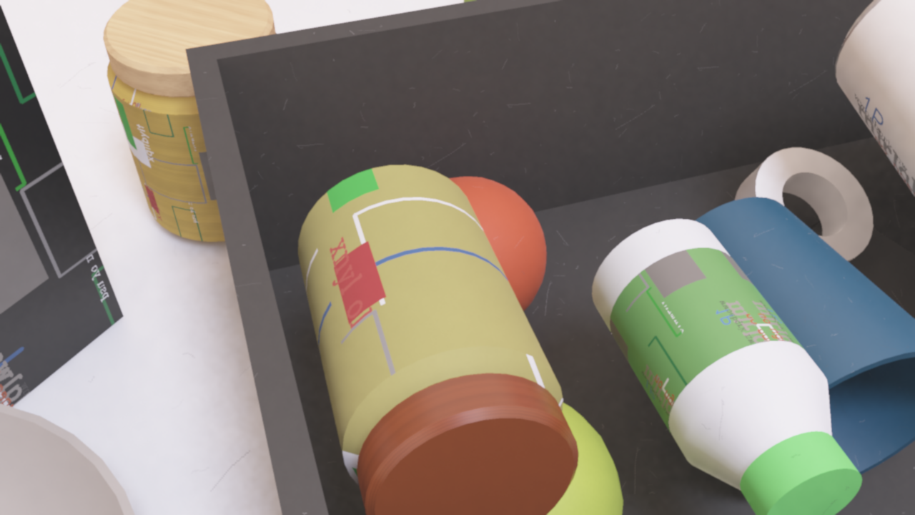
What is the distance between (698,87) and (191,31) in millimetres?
230

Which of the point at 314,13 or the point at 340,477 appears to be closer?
the point at 340,477

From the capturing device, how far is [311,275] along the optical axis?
281mm

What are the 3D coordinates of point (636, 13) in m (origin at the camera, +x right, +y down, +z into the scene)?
(0.076, -0.103, 0.393)

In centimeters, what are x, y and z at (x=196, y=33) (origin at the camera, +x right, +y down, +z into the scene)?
(-11.0, -9.4, 39.2)

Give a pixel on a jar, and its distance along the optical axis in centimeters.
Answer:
[429,353], 22.8 centimeters

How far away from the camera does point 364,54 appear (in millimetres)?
365

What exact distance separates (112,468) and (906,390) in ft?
1.00

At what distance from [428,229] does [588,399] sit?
0.15m

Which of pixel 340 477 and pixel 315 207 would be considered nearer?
pixel 315 207

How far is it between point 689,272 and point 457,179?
12.2cm

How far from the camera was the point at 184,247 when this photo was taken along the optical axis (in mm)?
447

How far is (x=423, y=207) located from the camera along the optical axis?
0.906 feet

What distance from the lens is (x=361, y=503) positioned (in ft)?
1.15

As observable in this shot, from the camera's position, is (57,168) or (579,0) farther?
(579,0)

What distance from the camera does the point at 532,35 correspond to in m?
0.38

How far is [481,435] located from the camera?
219 millimetres

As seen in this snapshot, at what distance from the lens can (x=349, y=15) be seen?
1.931 feet
